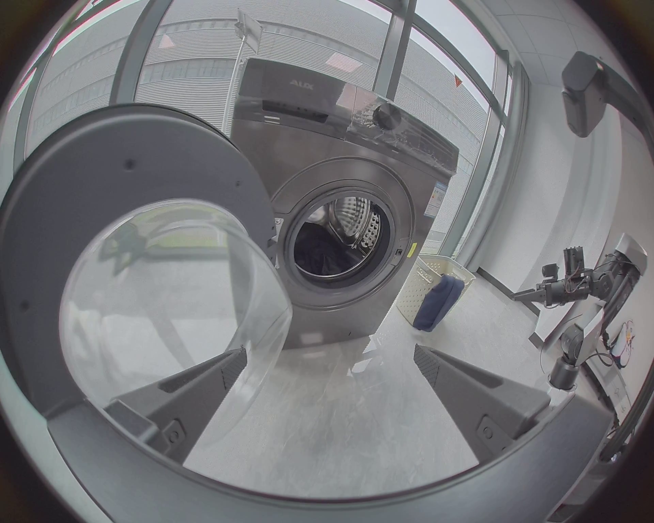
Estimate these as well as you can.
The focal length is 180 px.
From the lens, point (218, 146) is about 14.3 cm away.
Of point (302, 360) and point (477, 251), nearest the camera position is point (302, 360).
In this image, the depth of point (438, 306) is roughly 74.0 cm.
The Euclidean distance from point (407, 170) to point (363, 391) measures 73.6 cm.
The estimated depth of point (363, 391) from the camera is 56.1 cm.
